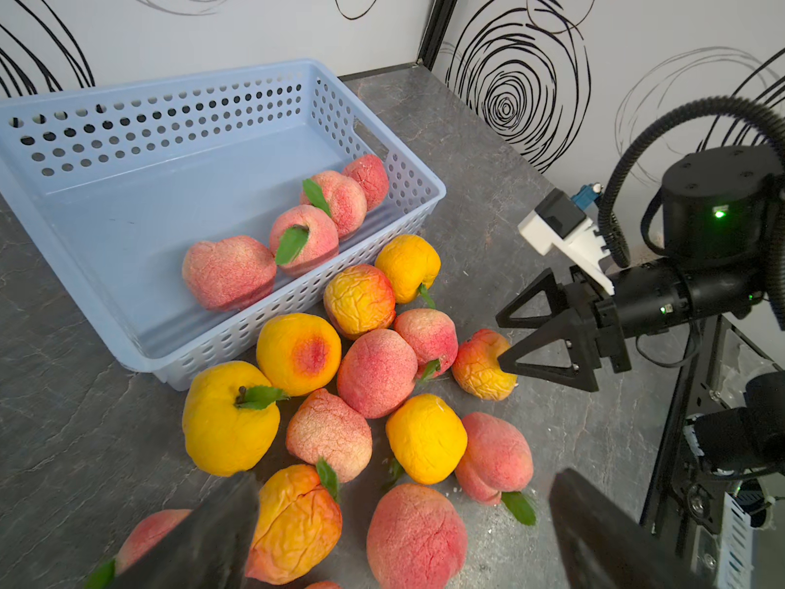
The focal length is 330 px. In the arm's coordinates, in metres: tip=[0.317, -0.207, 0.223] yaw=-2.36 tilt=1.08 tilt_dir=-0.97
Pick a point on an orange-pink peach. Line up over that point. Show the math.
Orange-pink peach: pixel (417, 536)
Going straight down, the gripper lands at: (324, 511)
Gap right in the picture ≈ 0.061 m
Gap up in the picture ≈ -0.014 m
Picture right, in the arm's axes = (cos(yaw), sin(yaw)) = (cos(-2.36), sin(-2.36)) = (-0.710, -0.704)
Picture up, in the arm's axes = (-sin(yaw), cos(yaw)) = (0.704, -0.710)
Move = gap right * picture right + gap up * picture up = 0.061 * (-0.710, -0.704) + (-0.014) * (0.704, -0.710) = (-0.053, -0.033) m
New position = tip + move = (0.317, -0.207) + (-0.053, -0.033) = (0.264, -0.240) m
Distance to move = sqrt((-0.053)^2 + (-0.033)^2) = 0.062 m
Lined up already (within 0.02 m)? 0.062 >= 0.02, so no
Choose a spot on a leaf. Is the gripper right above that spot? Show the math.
Leaf: pixel (293, 242)
Going straight down, the gripper lands at: (324, 511)
Gap right in the picture ≈ -0.056 m
Gap up in the picture ≈ 0.191 m
Picture right, in the arm's axes = (cos(yaw), sin(yaw)) = (cos(-2.36), sin(-2.36)) = (-0.710, -0.704)
Picture up, in the arm's axes = (-sin(yaw), cos(yaw)) = (0.704, -0.710)
Move = gap right * picture right + gap up * picture up = -0.056 * (-0.710, -0.704) + 0.191 * (0.704, -0.710) = (0.174, -0.096) m
New position = tip + move = (0.317, -0.207) + (0.174, -0.096) = (0.491, -0.303) m
Distance to move = sqrt(0.174^2 + (-0.096)^2) = 0.199 m
Lined up (within 0.02 m)? 0.199 >= 0.02, so no
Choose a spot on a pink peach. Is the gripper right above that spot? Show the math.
Pink peach: pixel (378, 364)
Going straight down, the gripper lands at: (324, 511)
Gap right in the picture ≈ 0.029 m
Gap up in the picture ≈ 0.096 m
Picture right, in the arm's axes = (cos(yaw), sin(yaw)) = (cos(-2.36), sin(-2.36)) = (-0.710, -0.704)
Picture up, in the arm's axes = (-sin(yaw), cos(yaw)) = (0.704, -0.710)
Move = gap right * picture right + gap up * picture up = 0.029 * (-0.710, -0.704) + 0.096 * (0.704, -0.710) = (0.047, -0.089) m
New position = tip + move = (0.317, -0.207) + (0.047, -0.089) = (0.364, -0.296) m
Distance to move = sqrt(0.047^2 + (-0.089)^2) = 0.101 m
Lined up (within 0.02 m)? 0.101 >= 0.02, so no
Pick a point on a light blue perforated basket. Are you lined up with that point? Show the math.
Light blue perforated basket: pixel (132, 170)
Going straight down, the gripper lands at: (324, 511)
Gap right in the picture ≈ -0.238 m
Gap up in the picture ≈ 0.293 m
Picture right, in the arm's axes = (cos(yaw), sin(yaw)) = (cos(-2.36), sin(-2.36)) = (-0.710, -0.704)
Picture up, in the arm's axes = (-sin(yaw), cos(yaw)) = (0.704, -0.710)
Move = gap right * picture right + gap up * picture up = -0.238 * (-0.710, -0.704) + 0.293 * (0.704, -0.710) = (0.375, -0.040) m
New position = tip + move = (0.317, -0.207) + (0.375, -0.040) = (0.692, -0.247) m
Distance to move = sqrt(0.375^2 + (-0.040)^2) = 0.377 m
Lined up (within 0.02 m)? 0.377 >= 0.02, so no
